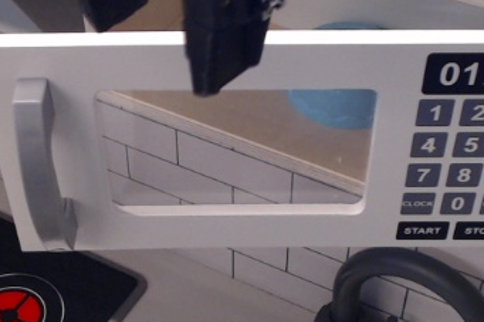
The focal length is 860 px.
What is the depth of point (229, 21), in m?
0.262
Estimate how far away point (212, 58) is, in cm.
27.2
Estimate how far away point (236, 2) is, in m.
0.259
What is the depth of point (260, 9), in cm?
25.3
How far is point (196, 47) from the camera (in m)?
0.273
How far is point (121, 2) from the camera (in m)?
0.320
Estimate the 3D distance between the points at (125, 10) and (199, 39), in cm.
6.6
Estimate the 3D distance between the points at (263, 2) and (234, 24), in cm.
1.6
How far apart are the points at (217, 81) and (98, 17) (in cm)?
6.2
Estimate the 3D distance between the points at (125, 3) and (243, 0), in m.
0.079
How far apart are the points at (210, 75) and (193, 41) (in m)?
0.013
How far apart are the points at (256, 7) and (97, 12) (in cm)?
8.2
